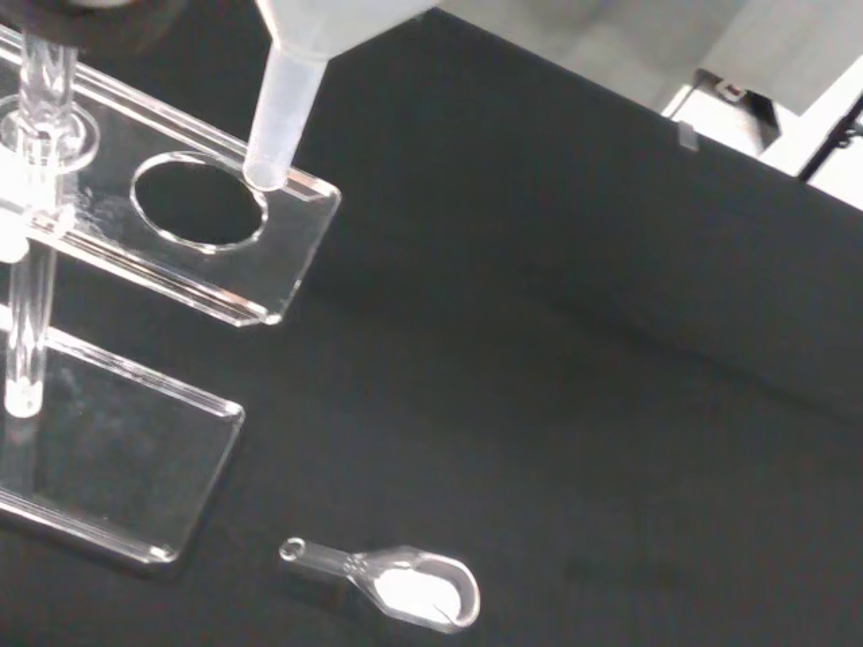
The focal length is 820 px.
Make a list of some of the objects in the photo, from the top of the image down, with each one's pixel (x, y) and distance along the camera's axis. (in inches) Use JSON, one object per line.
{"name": "clear glass tube", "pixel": [321, 558], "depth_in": 16.4}
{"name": "clear glass scoop", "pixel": [411, 585], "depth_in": 16.8}

